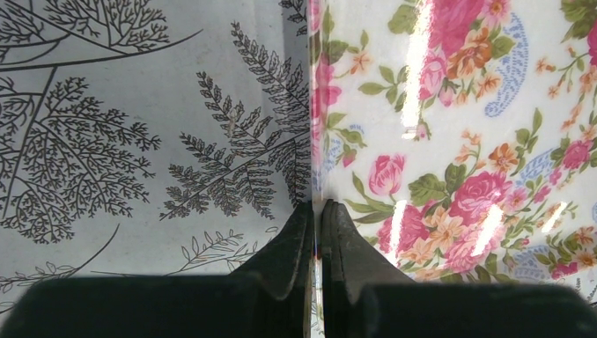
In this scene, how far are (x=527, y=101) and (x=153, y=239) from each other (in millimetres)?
158

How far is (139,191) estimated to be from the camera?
0.428 ft

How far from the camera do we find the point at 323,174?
0.471 ft

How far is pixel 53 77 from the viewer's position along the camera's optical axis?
4.24 inches

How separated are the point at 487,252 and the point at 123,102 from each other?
0.182 metres

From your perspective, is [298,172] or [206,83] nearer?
[206,83]

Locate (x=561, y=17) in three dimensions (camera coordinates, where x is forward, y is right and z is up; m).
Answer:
(0.134, 0.100, 0.058)

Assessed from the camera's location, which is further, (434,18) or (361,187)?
(361,187)

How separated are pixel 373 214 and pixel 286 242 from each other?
70 mm

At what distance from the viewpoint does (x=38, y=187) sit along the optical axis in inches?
4.79

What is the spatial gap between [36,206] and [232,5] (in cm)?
8.7

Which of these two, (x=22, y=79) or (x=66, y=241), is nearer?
(x=22, y=79)

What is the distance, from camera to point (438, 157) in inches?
6.02

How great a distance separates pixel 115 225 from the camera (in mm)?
134

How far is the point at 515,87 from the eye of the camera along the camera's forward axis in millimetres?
145

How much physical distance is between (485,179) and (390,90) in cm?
7.0

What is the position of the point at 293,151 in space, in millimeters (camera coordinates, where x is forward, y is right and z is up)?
(138, -1, 6)

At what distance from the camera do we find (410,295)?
0.032 meters

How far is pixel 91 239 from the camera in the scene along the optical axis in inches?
5.31

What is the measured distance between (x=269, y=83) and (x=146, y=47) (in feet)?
0.121

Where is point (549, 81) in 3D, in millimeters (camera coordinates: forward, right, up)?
(147, 104, 36)
